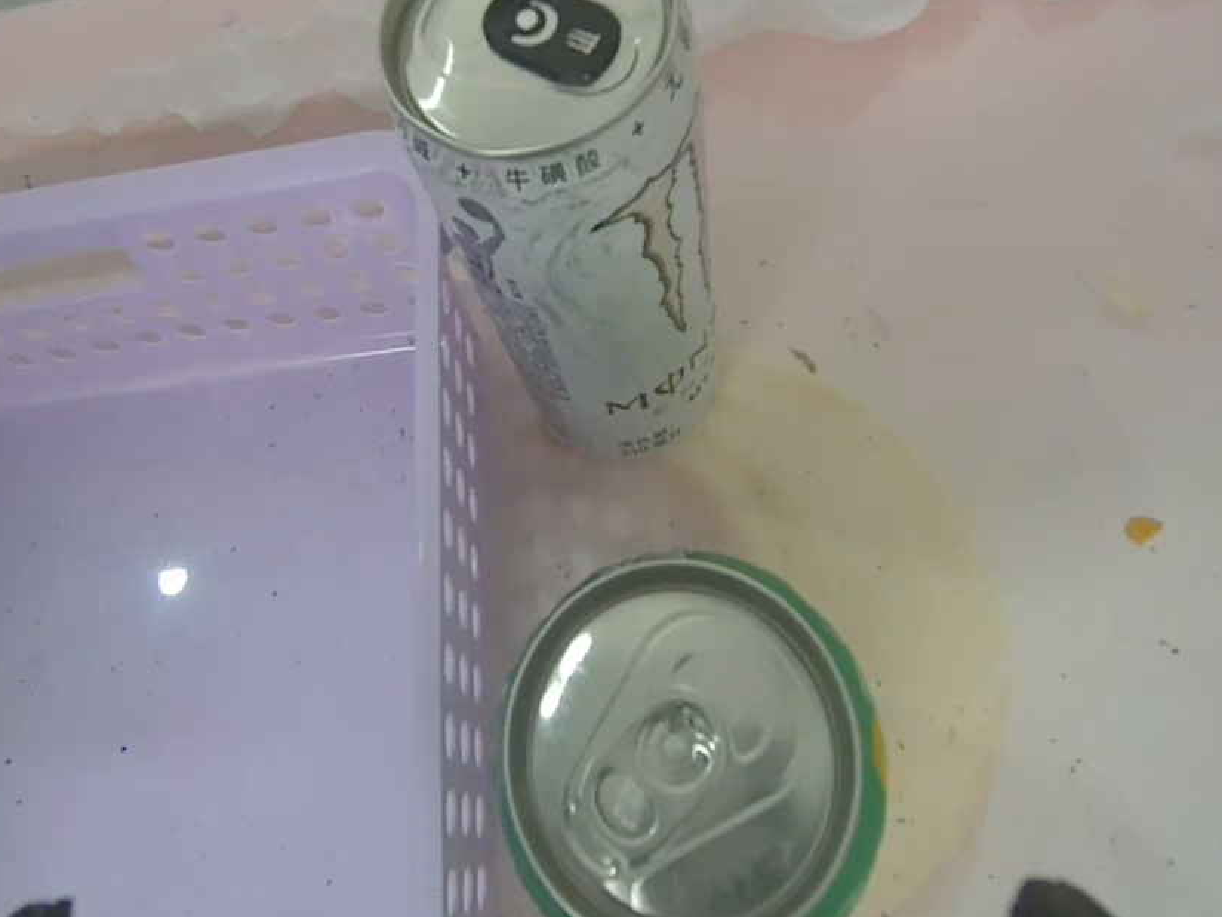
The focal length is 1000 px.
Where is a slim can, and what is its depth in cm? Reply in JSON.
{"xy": [535, 19], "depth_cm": 17.3}
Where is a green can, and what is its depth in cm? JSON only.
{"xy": [692, 748], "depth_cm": 15.3}
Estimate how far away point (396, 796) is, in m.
0.27
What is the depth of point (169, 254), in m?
0.27
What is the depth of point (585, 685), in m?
0.16
